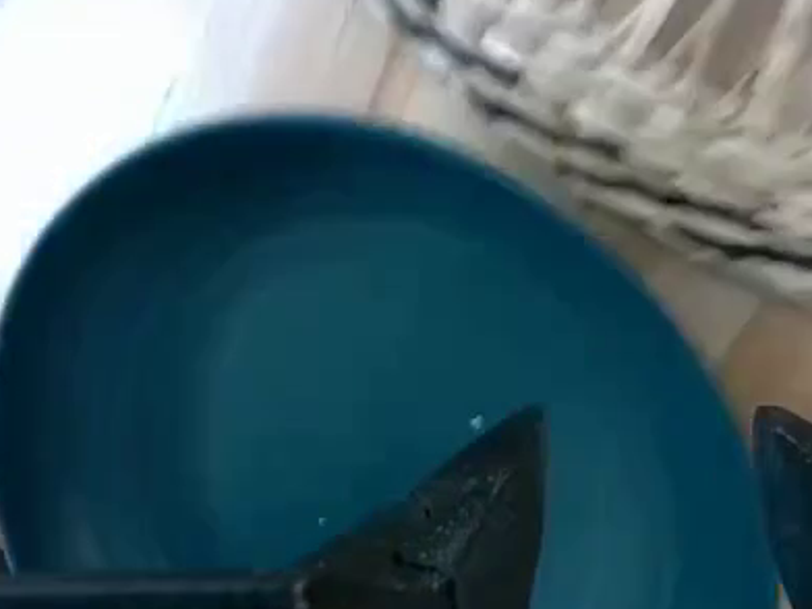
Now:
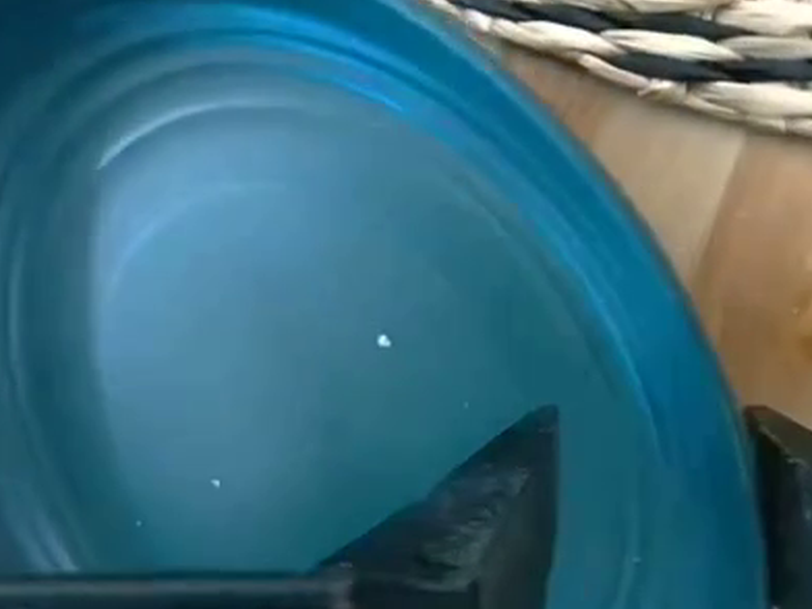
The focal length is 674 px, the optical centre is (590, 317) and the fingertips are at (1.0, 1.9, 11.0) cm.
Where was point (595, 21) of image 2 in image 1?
[660, 203]
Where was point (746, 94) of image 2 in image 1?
[768, 270]
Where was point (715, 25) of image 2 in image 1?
[749, 222]
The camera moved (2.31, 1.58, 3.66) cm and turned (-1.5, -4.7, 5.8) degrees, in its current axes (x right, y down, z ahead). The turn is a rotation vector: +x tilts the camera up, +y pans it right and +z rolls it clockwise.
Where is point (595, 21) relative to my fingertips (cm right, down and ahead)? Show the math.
In image 1: (660, 203)
Lens distortion: small
With the camera's turn undone = (660, 203) rotated by (1.5, 4.7, -5.8) degrees = (704, 174)
Disparity in y = 174 - 21 = 153 px
Pixels from centre = 174 - 317 = -143 px
Depth = (focal length * move down - pixels from centre * move ahead) / disparity = (674 * 1.58 - (-143) * 3.66) / 153 = (1064.92 - (-523.38)) / 153 = 1588.3 / 153 = 10.4 cm
Right of the camera = (x - centre x) * depth / focal length = (595 - 590) * 10.4 / 674 = 0.1 cm
Down from the camera = (y - centre y) * depth / focal length = (21 - 317) * 10.4 / 674 = -4.6 cm
Offset = (right, down, depth) - fingertips = (0.1, -4.6, 10.4) - (1.0, 1.9, 11.0) = (-0.9, -6.5, -0.6) cm
Between the fingers? no
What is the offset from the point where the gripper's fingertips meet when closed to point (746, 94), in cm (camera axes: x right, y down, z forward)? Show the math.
In image 1: (768, 270)
Lens distortion: small
With the camera's turn undone = (768, 270) rotated by (1.5, 4.7, -5.8) degrees = (822, 230)
Disparity in y = 230 - 94 = 136 px
Pixels from centre = 230 - 317 = -87 px
Depth = (focal length * move down - pixels from centre * move ahead) / disparity = (674 * 1.58 - (-87) * 3.66) / 136 = (1064.92 - (-318.42)) / 136 = 1383.34 / 136 = 10.2 cm
Right of the camera = (x - centre x) * depth / focal length = (746 - 590) * 10.2 / 674 = 2.4 cm
Down from the camera = (y - centre y) * depth / focal length = (94 - 317) * 10.2 / 674 = -3.4 cm
Offset = (right, down, depth) - fingertips = (2.4, -3.4, 10.2) - (1.0, 1.9, 11.0) = (1.4, -5.3, -0.8) cm
Between the fingers? no
